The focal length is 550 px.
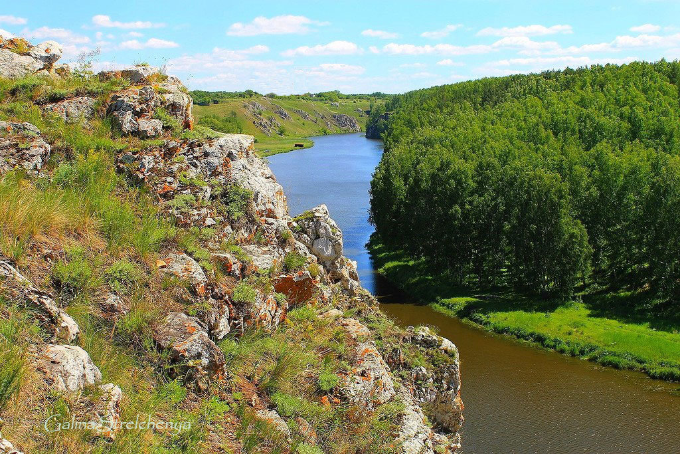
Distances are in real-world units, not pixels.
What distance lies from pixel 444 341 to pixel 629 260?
103ft

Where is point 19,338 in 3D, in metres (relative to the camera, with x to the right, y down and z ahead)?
(-3.69, 1.28, 6.30)

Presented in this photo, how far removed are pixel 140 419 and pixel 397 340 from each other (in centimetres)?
829

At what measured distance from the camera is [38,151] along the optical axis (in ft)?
34.5

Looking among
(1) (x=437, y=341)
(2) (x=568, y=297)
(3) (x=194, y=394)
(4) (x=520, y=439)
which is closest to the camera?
(3) (x=194, y=394)

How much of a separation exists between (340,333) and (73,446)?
246 inches

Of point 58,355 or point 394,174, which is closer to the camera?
point 58,355

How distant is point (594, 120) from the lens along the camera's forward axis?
2879 inches

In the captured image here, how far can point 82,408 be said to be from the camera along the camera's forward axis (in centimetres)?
607

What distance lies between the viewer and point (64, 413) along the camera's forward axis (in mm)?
5840

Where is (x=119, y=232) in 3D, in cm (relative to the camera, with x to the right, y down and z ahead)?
(-373, 9, 927)

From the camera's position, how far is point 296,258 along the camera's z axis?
475 inches

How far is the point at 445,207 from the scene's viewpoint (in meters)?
45.0

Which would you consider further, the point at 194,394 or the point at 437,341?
the point at 437,341

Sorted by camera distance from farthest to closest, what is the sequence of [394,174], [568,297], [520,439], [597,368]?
[394,174] → [568,297] → [597,368] → [520,439]

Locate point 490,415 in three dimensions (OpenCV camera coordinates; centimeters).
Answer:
(699, 876, 2541)

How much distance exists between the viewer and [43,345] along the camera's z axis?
21.3 ft

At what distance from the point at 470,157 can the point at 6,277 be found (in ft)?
176

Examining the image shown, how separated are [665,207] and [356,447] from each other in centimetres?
3738

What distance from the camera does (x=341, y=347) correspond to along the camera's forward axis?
10.7m

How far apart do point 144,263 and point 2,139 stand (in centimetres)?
408

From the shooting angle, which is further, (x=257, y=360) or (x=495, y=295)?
(x=495, y=295)

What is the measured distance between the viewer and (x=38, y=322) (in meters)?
6.70
